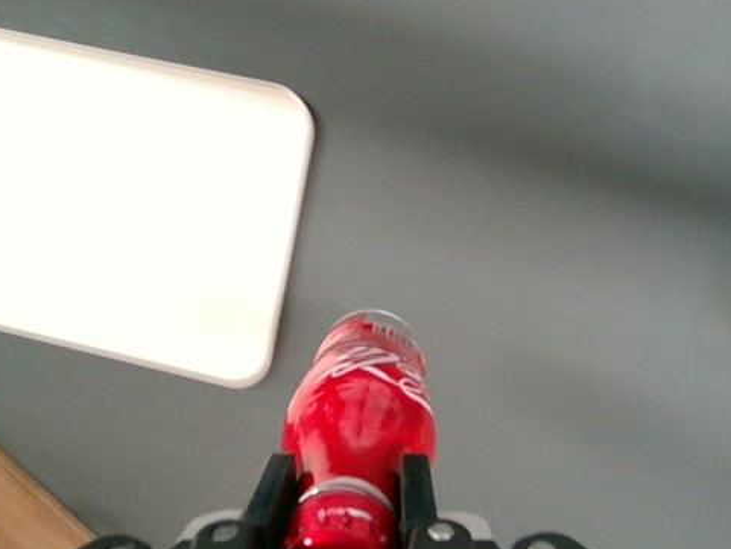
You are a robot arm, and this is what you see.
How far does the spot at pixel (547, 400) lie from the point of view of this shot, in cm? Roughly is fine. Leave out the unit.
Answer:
51
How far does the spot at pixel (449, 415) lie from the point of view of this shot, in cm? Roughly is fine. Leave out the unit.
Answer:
52
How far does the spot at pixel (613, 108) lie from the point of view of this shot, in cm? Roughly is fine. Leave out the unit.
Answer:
48
